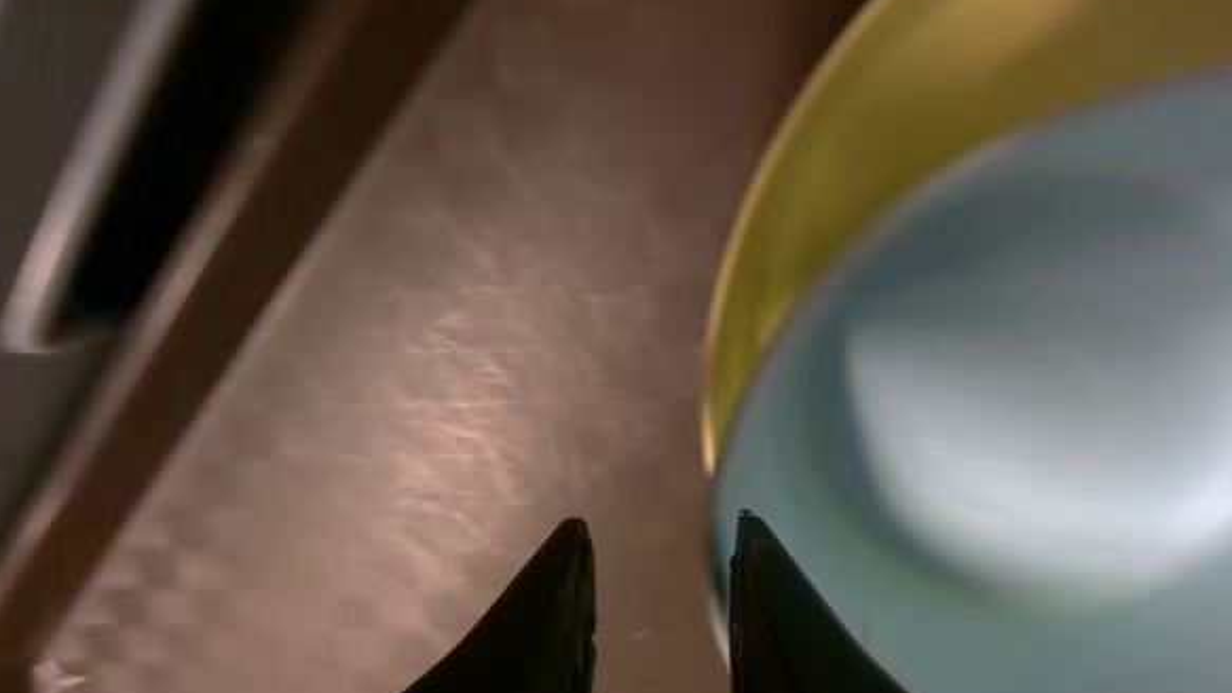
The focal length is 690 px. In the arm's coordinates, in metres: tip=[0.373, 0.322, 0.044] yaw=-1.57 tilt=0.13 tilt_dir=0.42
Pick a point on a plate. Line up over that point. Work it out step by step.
Plate: at (935, 77)
Spot straight below the gripper: (666, 418)
Error right in the image ≈ 0.043 m
Error up in the image ≈ 0.067 m
Image right, in the arm's axes = (cos(yaw), sin(yaw)) = (cos(-1.57), sin(-1.57)) = (0.001, -1.000)
Image up, in the arm's axes = (-sin(yaw), cos(yaw)) = (1.000, 0.001)
Move = error right × image right + error up × image up = 0.043 × (0.001, -1.000) + 0.067 × (1.000, 0.001) = (0.067, -0.043) m
Goal = tip + move = (0.373, 0.322) + (0.067, -0.043) = (0.440, 0.279) m
Distance to move = √(0.067² + (-0.043)²) = 0.080 m
Lined up before the move (within 0.02 m)? 0.080 ≥ 0.02, so no
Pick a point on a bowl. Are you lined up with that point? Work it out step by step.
Bowl: at (1040, 413)
Spot straight below the gripper: (666, 418)
Error right in the image ≈ 0.070 m
Error up in the image ≈ 0.008 m
Image right, in the arm's axes = (cos(yaw), sin(yaw)) = (cos(-1.57), sin(-1.57)) = (0.001, -1.000)
Image up, in the arm's axes = (-sin(yaw), cos(yaw)) = (1.000, 0.001)
Move = error right × image right + error up × image up = 0.070 × (0.001, -1.000) + 0.008 × (1.000, 0.001) = (0.008, -0.070) m
Goal = tip + move = (0.373, 0.322) + (0.008, -0.070) = (0.381, 0.252) m
Distance to move = √(0.008² + (-0.070)²) = 0.070 m
Lined up (within 0.02 m)? 0.070 ≥ 0.02, so no
